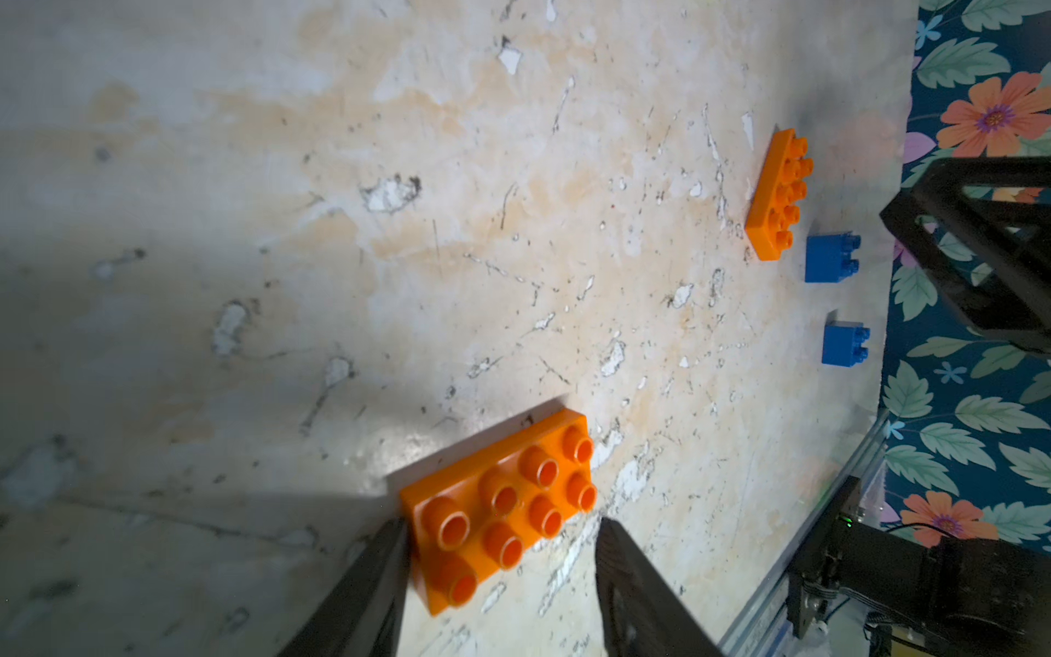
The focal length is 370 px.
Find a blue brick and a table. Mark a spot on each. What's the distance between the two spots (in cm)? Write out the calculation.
Blue brick: pixel (830, 256), depth ≈ 26.1 cm
Table: pixel (284, 228), depth ≈ 7.7 cm
Difference in the image plane ≈ 27.9 cm
Depth difference = 26.1 - 7.7 = 18.4 cm
Straight-line distance = √(difference in the image plane² + depth difference²) = √(27.9² + 18.4²) = 33.4 cm
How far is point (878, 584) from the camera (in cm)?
30.7
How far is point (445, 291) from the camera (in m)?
0.100
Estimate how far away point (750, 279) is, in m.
0.217
